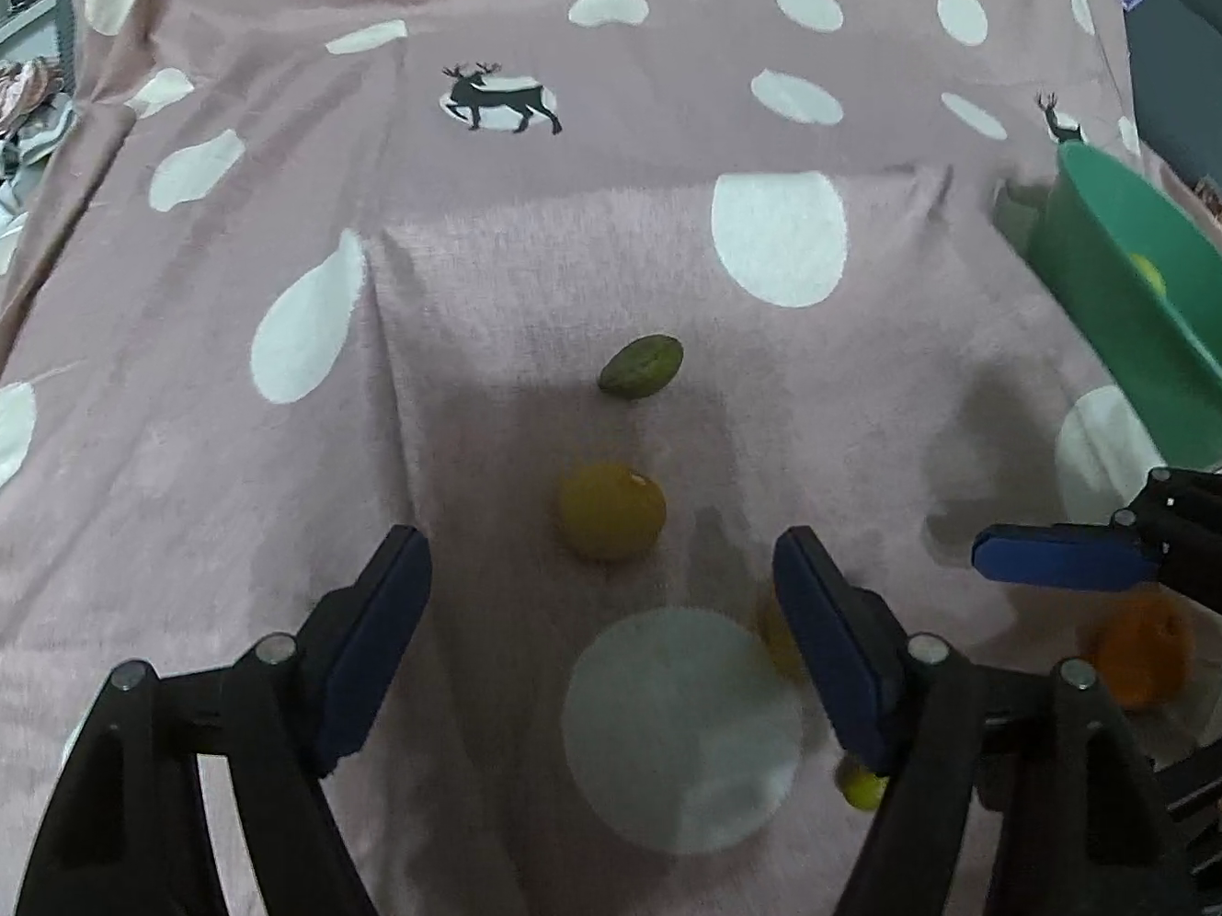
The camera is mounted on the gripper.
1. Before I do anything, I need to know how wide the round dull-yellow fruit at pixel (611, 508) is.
1.1 inches.
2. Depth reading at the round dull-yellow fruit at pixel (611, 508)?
5.7 inches.
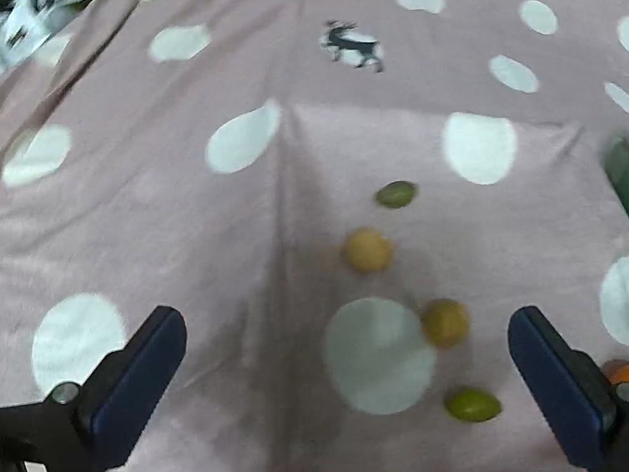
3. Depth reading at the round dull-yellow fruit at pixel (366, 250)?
9.0 inches.
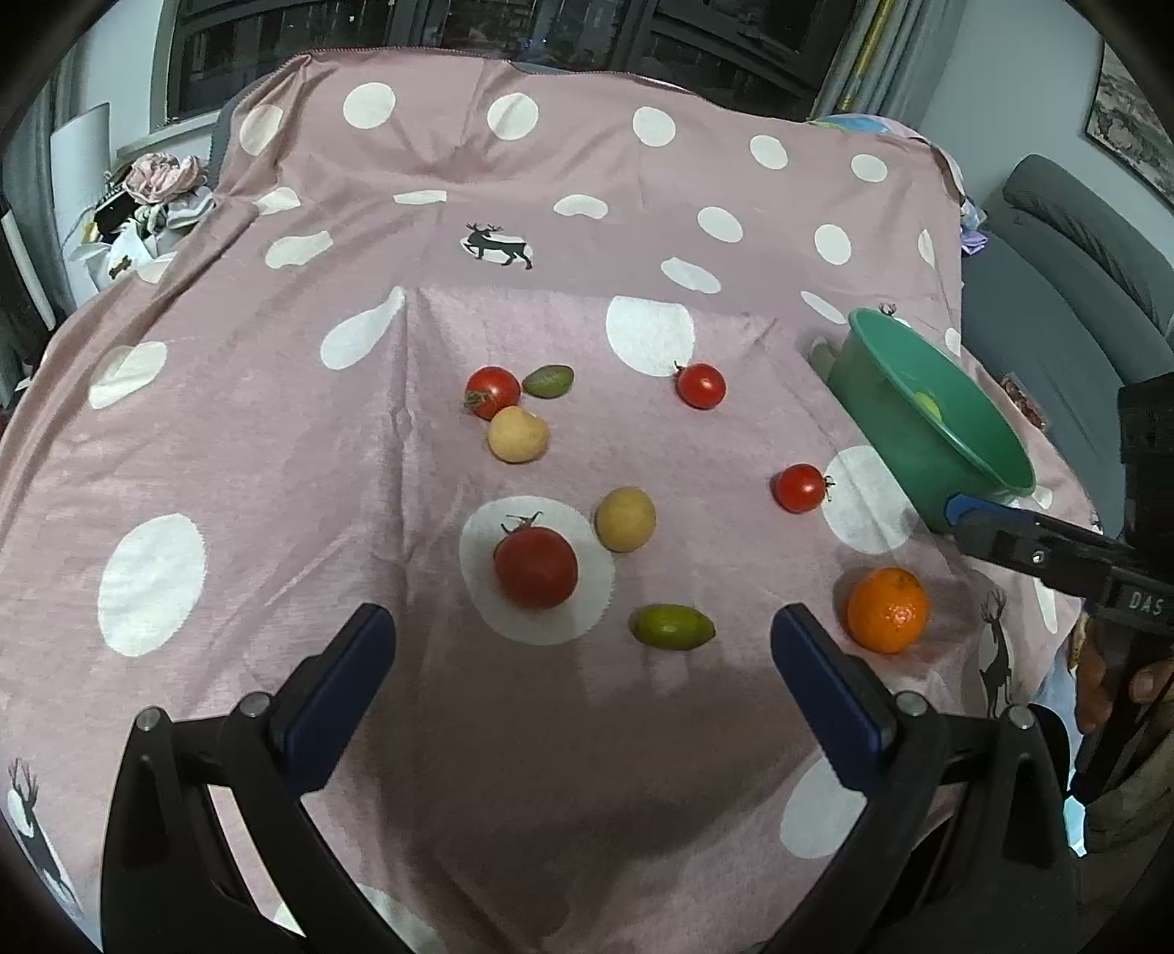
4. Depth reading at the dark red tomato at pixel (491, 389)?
8.5 inches.
